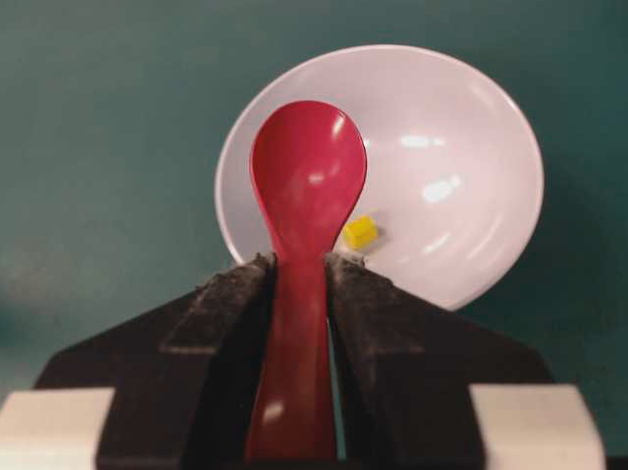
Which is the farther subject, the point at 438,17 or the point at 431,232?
the point at 438,17

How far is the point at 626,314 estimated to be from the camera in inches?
12.74

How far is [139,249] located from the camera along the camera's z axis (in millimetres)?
370

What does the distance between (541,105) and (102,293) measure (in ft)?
0.911

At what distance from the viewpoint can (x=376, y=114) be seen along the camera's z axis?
1.148 ft

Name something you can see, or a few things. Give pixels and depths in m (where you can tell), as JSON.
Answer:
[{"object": "block", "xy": [360, 232], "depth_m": 0.329}, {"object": "spoon", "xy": [306, 176]}, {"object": "bowl", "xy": [463, 117], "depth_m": 0.331}]

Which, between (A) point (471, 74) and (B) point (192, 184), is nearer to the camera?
(A) point (471, 74)

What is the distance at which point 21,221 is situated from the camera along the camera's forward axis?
386mm

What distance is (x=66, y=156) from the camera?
403 mm

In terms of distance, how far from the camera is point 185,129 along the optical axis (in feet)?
1.322

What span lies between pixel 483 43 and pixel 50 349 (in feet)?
1.034

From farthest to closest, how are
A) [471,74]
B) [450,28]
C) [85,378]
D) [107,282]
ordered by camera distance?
[450,28], [107,282], [471,74], [85,378]

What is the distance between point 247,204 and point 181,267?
0.236 feet

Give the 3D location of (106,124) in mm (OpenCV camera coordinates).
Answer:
(-133, -70, 411)

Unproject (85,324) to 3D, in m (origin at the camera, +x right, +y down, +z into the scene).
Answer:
(-0.126, 0.049, 0.354)

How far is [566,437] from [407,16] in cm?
39.1

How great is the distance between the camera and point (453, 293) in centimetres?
28.2

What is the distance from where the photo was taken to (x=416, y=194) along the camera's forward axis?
34.8cm
